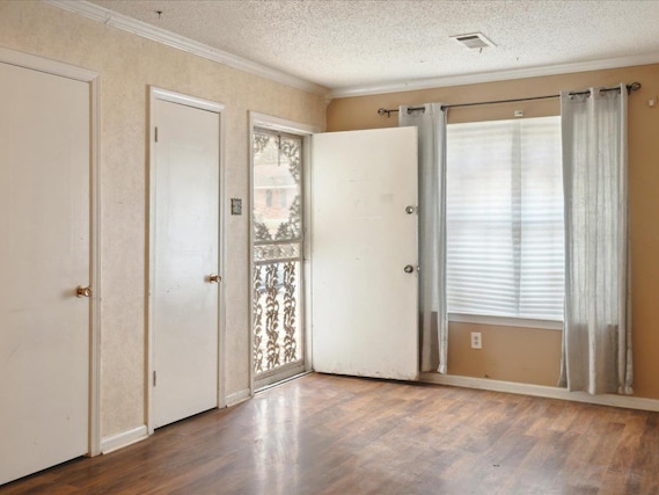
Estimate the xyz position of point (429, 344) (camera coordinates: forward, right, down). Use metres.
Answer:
(5.19, 0.79, 0.77)

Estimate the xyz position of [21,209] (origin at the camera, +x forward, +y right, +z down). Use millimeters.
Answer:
(3107, -1471, -182)

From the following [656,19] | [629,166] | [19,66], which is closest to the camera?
[19,66]

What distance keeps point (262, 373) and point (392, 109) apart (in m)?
2.38

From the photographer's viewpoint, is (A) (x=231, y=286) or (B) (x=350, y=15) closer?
(B) (x=350, y=15)

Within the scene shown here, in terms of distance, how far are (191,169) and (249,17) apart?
104 centimetres

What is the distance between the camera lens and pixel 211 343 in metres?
4.37

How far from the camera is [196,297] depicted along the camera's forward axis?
4.24 m

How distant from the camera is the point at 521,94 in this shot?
4909 millimetres

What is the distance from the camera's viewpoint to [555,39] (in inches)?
161

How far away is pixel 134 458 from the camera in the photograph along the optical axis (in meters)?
3.49

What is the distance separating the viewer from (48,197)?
3233mm

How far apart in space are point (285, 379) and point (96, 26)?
119 inches

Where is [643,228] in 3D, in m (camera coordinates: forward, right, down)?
(4.51, 2.14, -0.13)

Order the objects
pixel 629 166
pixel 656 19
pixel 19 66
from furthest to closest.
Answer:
pixel 629 166, pixel 656 19, pixel 19 66

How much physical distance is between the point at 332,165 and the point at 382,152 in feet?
1.46

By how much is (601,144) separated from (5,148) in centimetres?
372

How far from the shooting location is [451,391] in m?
5.00

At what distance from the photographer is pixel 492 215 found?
499cm

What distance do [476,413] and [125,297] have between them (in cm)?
240

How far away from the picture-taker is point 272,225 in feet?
17.1

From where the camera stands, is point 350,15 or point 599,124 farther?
point 599,124
